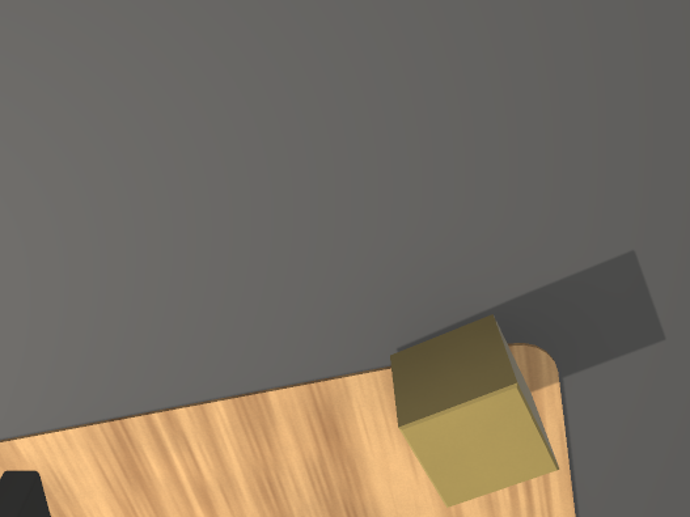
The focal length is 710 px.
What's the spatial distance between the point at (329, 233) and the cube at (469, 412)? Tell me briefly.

Roughly 67 millimetres in a straight line.

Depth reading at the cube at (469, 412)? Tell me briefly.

Roughly 205 millimetres.

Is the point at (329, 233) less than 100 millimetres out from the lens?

no

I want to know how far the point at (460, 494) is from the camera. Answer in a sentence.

I'd estimate 221 millimetres.

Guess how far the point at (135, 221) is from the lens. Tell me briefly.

Estimated at 217 millimetres.

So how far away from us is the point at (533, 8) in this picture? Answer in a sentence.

It's about 189 millimetres away.

